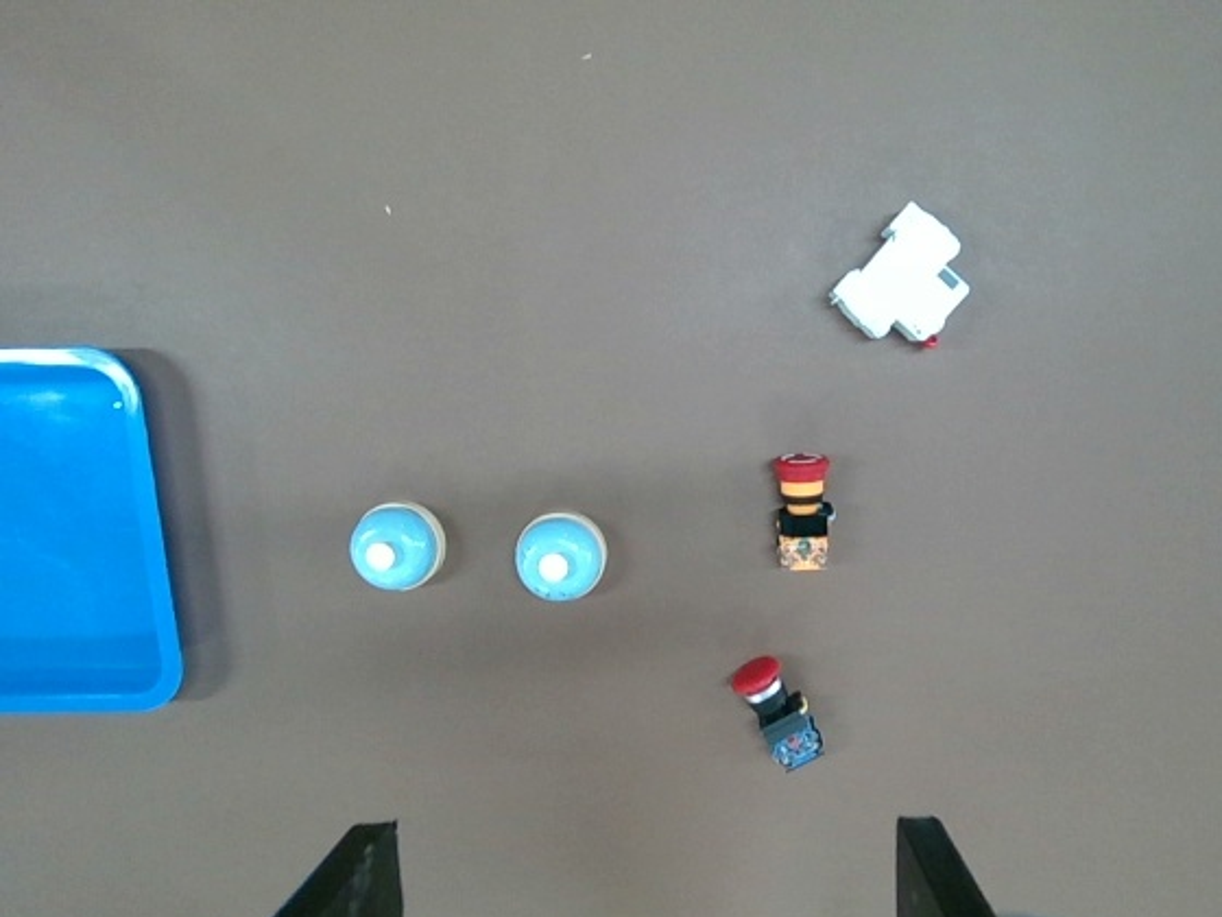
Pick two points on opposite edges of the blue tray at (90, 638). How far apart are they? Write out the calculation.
True size ≈ 26.2 cm
Edge pixels: (91, 350), (91, 710)
Apparent size = 710 - 350 = 360 px
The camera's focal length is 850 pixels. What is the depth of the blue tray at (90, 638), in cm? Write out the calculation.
Distance from the camera = focal length × true size / apparent size = 850 × 26.2 / 360 = 61.9 cm
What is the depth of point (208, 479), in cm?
61.4
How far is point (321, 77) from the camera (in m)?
0.556
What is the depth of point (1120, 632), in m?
0.613
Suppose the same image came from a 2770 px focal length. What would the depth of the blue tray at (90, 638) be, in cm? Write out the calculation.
Distance from the camera = focal length × true size / apparent size = 2770 × 26.2 / 360 = 201.6 cm
